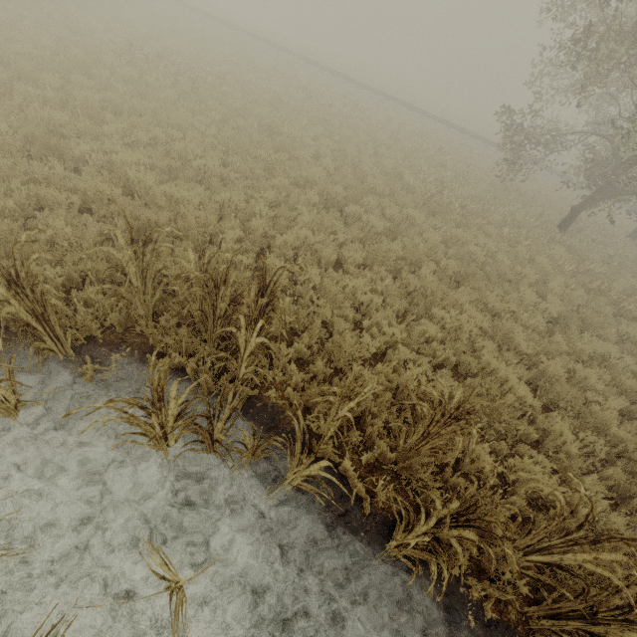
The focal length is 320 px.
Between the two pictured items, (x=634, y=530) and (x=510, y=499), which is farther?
(x=634, y=530)

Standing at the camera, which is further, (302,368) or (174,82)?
(174,82)

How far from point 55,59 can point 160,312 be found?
10242 mm

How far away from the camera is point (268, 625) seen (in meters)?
3.09

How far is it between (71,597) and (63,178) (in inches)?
273

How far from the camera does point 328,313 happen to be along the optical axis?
17.7ft

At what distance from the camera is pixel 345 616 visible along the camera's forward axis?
3.26 metres

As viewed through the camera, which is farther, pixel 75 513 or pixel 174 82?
pixel 174 82

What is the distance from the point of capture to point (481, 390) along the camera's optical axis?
17.9 ft

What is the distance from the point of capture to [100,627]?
2.85m

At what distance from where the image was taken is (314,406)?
4500 millimetres

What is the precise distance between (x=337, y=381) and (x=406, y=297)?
12.2ft

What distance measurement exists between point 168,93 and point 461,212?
1083cm

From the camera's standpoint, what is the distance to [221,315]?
13.3 ft

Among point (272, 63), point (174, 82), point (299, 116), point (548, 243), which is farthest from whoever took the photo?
point (272, 63)

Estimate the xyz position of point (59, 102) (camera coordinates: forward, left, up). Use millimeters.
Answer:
(7727, 6290, 5252)

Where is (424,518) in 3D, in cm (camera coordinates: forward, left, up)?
(310, -103, -194)

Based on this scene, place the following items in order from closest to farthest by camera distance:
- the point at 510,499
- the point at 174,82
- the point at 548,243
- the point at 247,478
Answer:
the point at 247,478 → the point at 510,499 → the point at 174,82 → the point at 548,243

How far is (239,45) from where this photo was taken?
21.6m

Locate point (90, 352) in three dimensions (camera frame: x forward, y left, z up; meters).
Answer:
(4.23, 3.03, -0.46)
